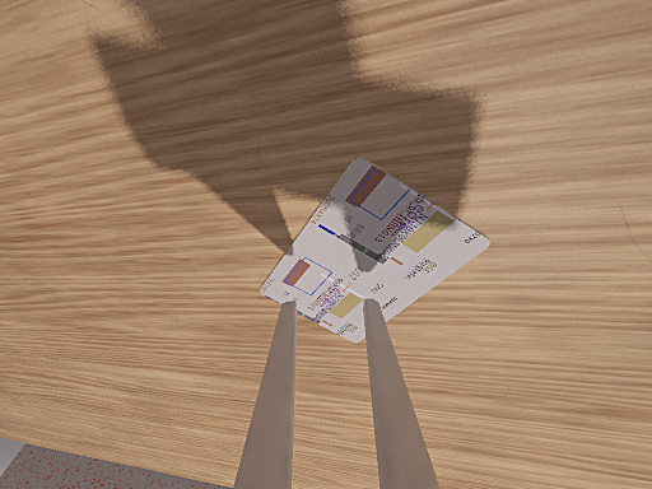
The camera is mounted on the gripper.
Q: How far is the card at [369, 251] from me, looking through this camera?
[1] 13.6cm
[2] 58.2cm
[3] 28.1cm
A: [1] 13.6cm
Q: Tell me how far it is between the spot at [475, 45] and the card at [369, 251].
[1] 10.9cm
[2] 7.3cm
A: [2] 7.3cm
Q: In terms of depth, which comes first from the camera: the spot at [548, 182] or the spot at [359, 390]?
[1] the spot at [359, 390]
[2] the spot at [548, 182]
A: [2] the spot at [548, 182]
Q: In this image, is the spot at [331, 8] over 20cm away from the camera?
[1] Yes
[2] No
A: [2] No
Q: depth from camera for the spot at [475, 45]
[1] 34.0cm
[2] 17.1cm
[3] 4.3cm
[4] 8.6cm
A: [4] 8.6cm
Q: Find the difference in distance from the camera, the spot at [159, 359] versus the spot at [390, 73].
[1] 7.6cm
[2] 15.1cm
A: [2] 15.1cm
